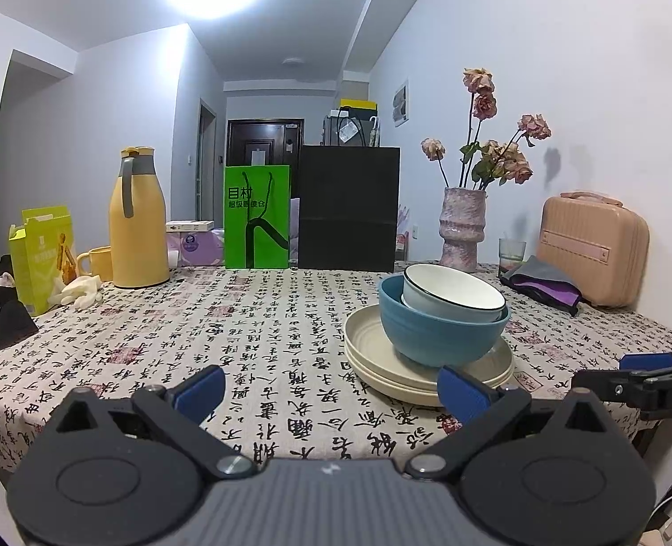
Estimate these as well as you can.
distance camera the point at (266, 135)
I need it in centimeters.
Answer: About 502.7 centimeters
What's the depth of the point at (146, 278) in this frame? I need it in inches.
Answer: About 26.4 inches
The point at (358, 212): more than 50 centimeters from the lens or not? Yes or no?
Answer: Yes
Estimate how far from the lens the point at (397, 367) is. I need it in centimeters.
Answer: About 34.7 centimeters
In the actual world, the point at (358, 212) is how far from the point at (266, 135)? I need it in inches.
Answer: About 189.1 inches
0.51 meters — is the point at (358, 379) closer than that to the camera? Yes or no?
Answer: Yes
